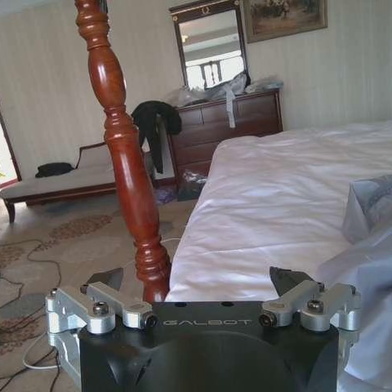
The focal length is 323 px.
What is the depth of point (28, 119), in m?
4.052
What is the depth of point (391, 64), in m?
3.291
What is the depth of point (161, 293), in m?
0.880
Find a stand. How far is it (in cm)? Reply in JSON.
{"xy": [122, 139], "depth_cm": 79.0}
